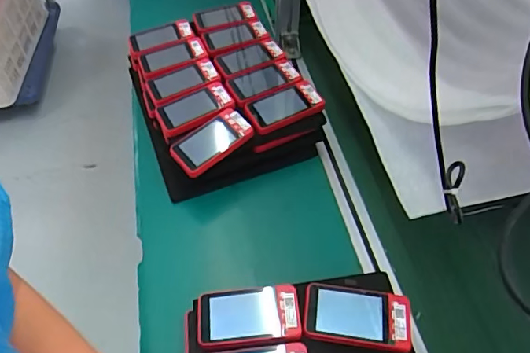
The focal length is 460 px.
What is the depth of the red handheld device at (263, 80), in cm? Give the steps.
Edge pixels: (230, 94), (293, 66)
True span ≈ 11.6 cm
Span in the image = √((293 - 230)² + (94 - 66)²) = 69 px
Depth = focal length · true span / span in the image = 460 · 11.6 / 69 = 77.3 cm
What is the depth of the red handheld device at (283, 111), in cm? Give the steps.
Edge pixels: (249, 121), (318, 93)
True span ≈ 11.9 cm
Span in the image = √((318 - 249)² + (121 - 93)²) = 74 px
Depth = focal length · true span / span in the image = 460 · 11.9 / 74 = 74.0 cm
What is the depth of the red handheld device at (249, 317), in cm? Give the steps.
Edge pixels: (196, 323), (299, 310)
True span ≈ 12.3 cm
Span in the image = √((299 - 196)² + (323 - 310)²) = 104 px
Depth = focal length · true span / span in the image = 460 · 12.3 / 104 = 54.4 cm
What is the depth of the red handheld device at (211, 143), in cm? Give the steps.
Edge pixels: (178, 165), (246, 120)
True span ≈ 12.3 cm
Span in the image = √((246 - 178)² + (165 - 120)²) = 82 px
Depth = focal length · true span / span in the image = 460 · 12.3 / 82 = 69.0 cm
